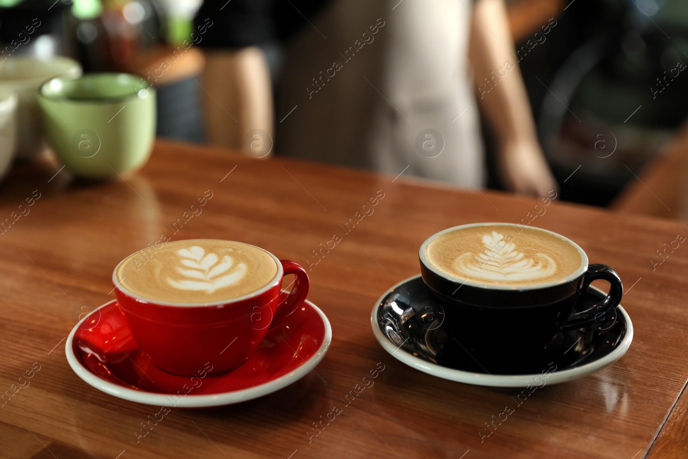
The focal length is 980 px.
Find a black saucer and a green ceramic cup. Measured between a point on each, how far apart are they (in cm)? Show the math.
Black saucer: at (446, 352), depth ≈ 58.0 cm
Green ceramic cup: at (99, 122), depth ≈ 86.5 cm
Offset in the image plane ≈ 32.1 cm
Depth offset = 86.5 - 58.0 = 28.5 cm
Distance = sqrt(offset in the image plane^2 + depth offset^2) = sqrt(32.1^2 + 28.5^2) = 42.9 cm
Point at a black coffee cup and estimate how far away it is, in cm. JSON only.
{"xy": [515, 306], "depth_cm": 54.5}
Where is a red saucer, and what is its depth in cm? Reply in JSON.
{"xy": [159, 386], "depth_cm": 55.3}
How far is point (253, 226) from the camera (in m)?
0.81
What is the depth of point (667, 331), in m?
0.64
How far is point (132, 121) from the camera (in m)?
0.88
